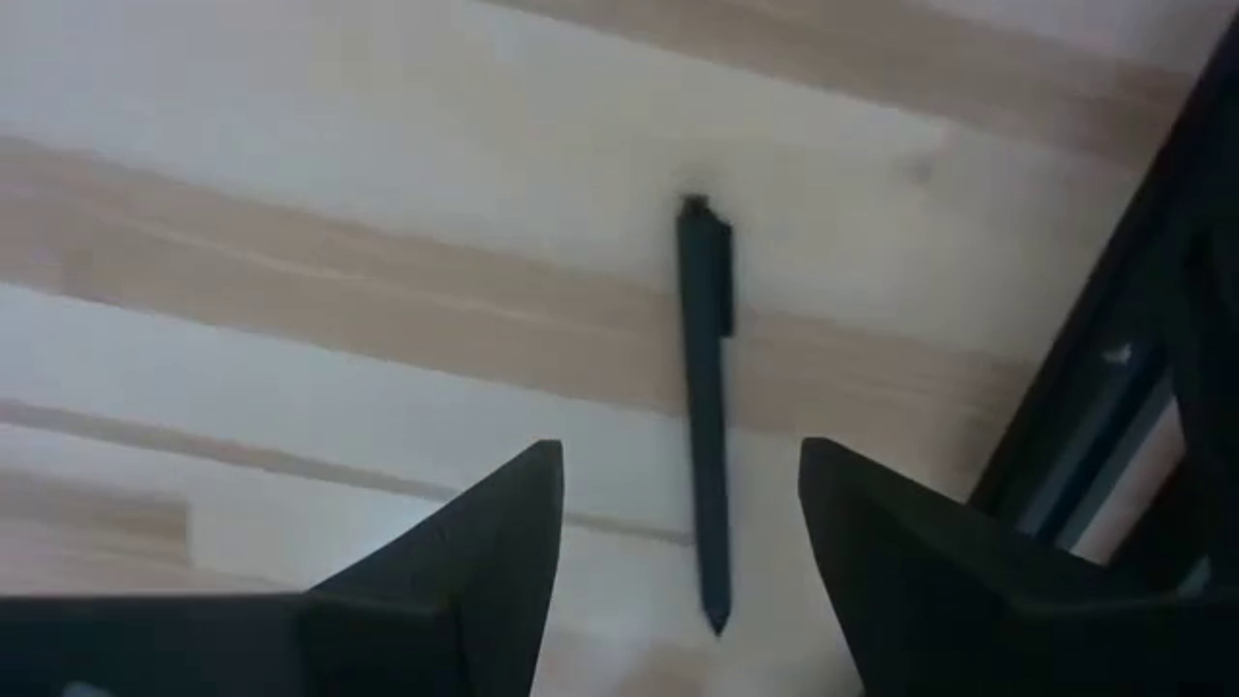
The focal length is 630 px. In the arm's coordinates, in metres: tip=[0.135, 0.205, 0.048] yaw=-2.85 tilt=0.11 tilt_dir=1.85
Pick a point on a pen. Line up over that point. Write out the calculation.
Pen: pixel (705, 405)
Where the gripper would land: (662, 317)
Gap right in the image: about 0.011 m
Gap up in the image: about -0.024 m
Image right, in the arm's axes = (cos(yaw), sin(yaw)) = (cos(-2.85), sin(-2.85)) = (-0.958, -0.287)
Image up, in the arm's axes = (-sin(yaw), cos(yaw)) = (0.287, -0.958)
Move = gap right * image right + gap up * image up = 0.011 * (-0.958, -0.287) + (-0.024) * (0.287, -0.958) = (-0.017, 0.020) m
Target = tip + move = (0.135, 0.205) + (-0.017, 0.020) = (0.118, 0.225) m
Length of the move = sqrt((-0.017)^2 + 0.020^2) = 0.026 m
Lined up to begin with (within 0.02 m)? 0.026 >= 0.02, so no
